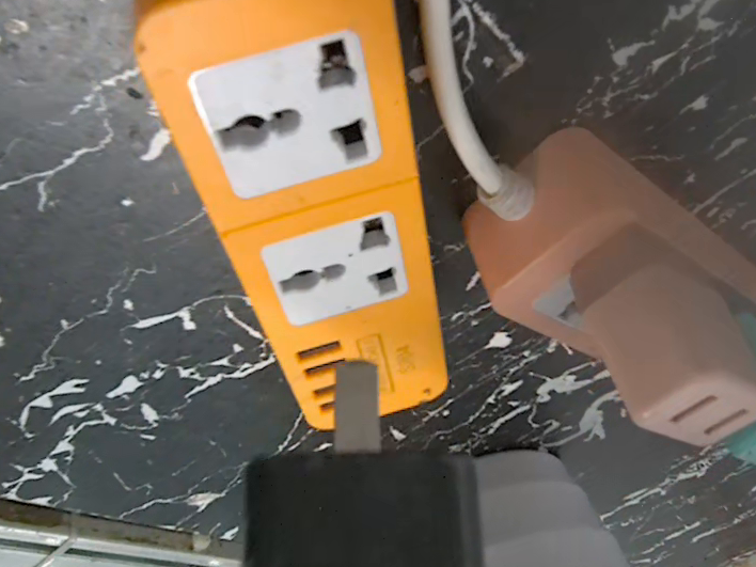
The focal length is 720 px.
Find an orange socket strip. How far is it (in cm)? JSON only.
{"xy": [264, 44], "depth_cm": 13.4}
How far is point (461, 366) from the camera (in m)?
0.297
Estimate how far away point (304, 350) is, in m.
0.207
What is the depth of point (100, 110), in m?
0.173
